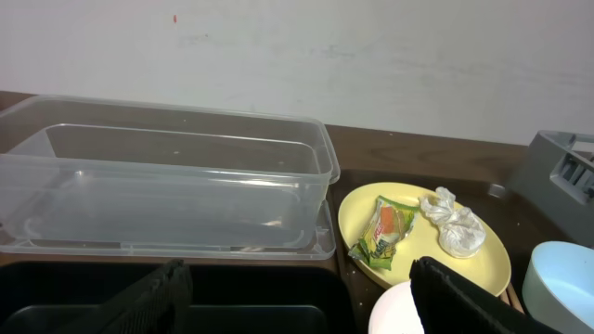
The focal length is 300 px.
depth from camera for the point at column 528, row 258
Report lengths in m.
0.348 m
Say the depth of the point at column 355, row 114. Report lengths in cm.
60.2 cm
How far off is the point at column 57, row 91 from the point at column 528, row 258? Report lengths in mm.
789 mm
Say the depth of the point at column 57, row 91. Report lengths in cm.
55.6 cm
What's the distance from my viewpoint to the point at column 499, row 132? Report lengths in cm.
63.4 cm
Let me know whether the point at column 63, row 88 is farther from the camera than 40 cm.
yes
